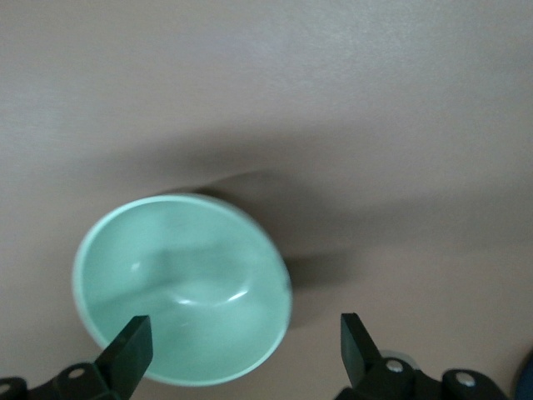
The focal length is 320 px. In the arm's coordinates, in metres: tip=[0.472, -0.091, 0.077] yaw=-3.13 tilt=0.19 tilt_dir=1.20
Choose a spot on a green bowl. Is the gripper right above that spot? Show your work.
Green bowl: at (184, 260)
Where the gripper would land: (259, 254)
Error right in the image ≈ -0.058 m
Error up in the image ≈ -0.009 m
Image right, in the arm's axes = (cos(yaw), sin(yaw)) = (cos(-3.13), sin(-3.13)) = (-1.000, -0.012)
Image up, in the arm's axes = (-sin(yaw), cos(yaw)) = (0.012, -1.000)
Move = error right × image right + error up × image up = -0.058 × (-1.000, -0.012) + (-0.009) × (0.012, -1.000) = (0.058, 0.010) m
New position = tip + move = (0.472, -0.091) + (0.058, 0.010) = (0.530, -0.081) m
Distance to move = √(0.058² + 0.010²) = 0.059 m
Lined up (within 0.02 m)? 0.059 ≥ 0.02, so no
